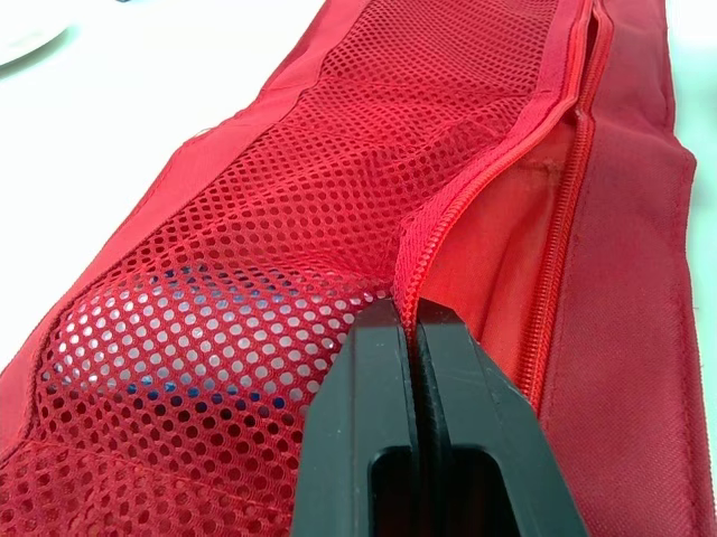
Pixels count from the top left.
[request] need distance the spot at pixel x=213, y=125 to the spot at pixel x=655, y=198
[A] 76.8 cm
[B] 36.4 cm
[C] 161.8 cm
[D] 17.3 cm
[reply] [D]
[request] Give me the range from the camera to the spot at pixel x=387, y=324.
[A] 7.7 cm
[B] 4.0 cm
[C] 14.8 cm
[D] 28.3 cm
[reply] [A]
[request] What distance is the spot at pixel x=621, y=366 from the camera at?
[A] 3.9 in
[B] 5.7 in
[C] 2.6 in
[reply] [A]
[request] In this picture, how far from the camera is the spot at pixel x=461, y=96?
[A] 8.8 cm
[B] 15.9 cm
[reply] [B]
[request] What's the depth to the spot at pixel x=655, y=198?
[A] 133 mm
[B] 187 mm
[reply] [A]
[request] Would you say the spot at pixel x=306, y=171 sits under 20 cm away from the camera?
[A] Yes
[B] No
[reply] [A]
